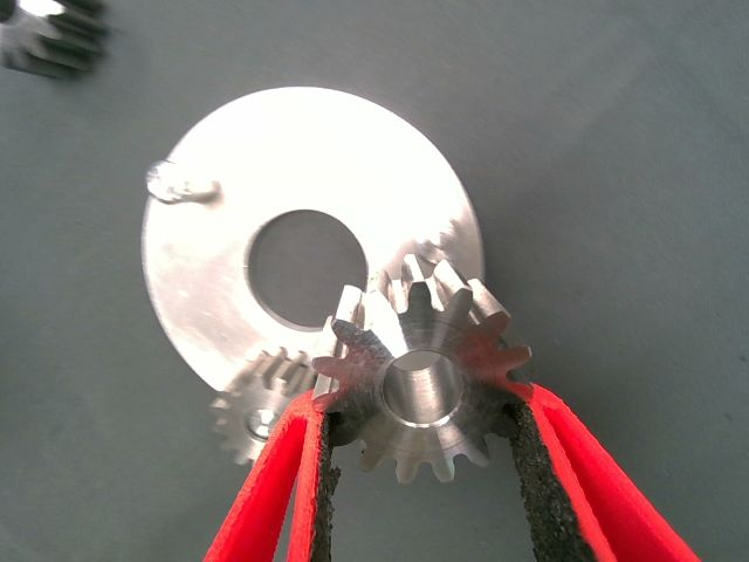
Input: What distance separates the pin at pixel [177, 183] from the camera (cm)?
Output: 14.7 cm
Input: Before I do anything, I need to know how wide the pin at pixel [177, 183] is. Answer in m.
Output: 0.012 m
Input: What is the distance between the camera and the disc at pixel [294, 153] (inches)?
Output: 6.5 in
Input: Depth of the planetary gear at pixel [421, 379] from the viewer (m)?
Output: 0.093 m
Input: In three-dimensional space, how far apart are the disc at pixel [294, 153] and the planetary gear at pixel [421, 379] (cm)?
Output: 10.7 cm
